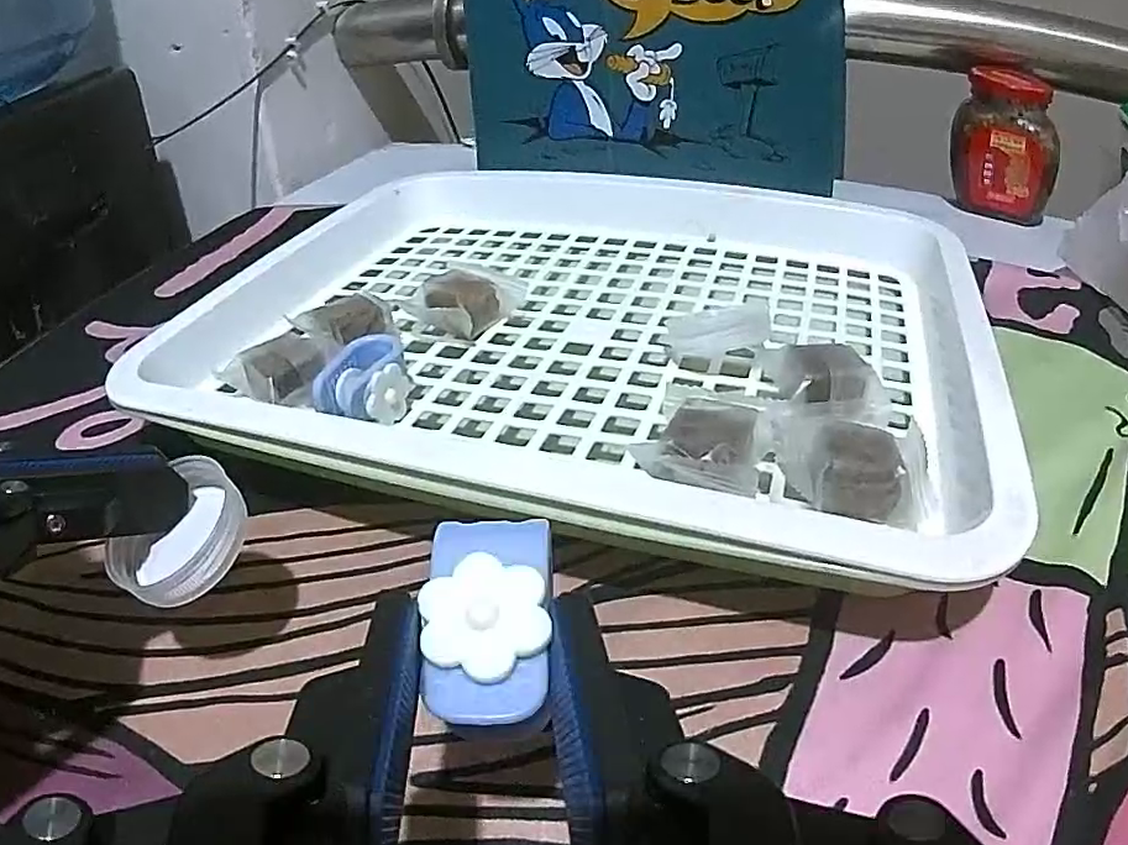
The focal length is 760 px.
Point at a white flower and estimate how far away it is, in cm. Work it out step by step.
Location: (482, 617)
Opposite edges: (421, 621), (547, 614)
Apparent span = √((547 - 421)² + (621 - 614)²) = 126 px
Actual span ≈ 2.0 cm
Distance from the camera = focal length × actual span / apparent span = 760 × 2.0 / 126 = 12.1 cm
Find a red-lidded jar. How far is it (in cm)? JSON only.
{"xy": [1003, 137], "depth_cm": 39.3}
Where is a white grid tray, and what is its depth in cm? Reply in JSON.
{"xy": [530, 416], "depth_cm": 26.3}
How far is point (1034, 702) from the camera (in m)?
0.15
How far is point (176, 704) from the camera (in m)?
0.19
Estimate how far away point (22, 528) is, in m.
0.15
